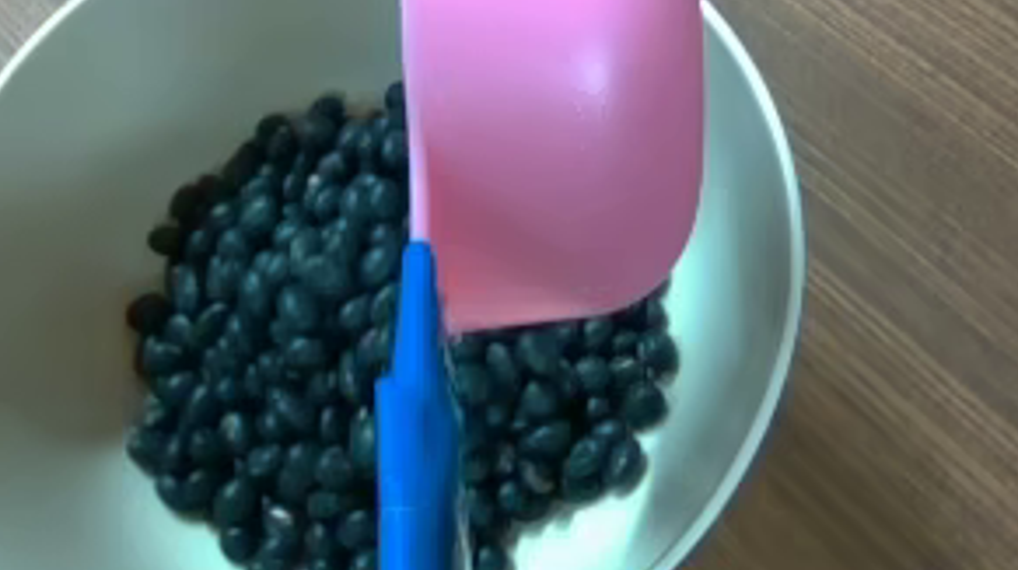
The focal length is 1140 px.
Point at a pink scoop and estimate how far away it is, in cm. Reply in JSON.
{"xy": [554, 47], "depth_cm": 12.5}
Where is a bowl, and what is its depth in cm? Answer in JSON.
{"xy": [236, 19], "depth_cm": 26.0}
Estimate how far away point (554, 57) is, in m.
0.12
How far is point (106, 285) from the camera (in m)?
0.26
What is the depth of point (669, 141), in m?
0.13
